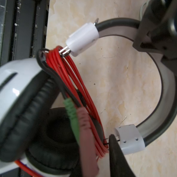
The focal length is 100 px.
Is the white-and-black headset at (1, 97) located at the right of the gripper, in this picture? nope
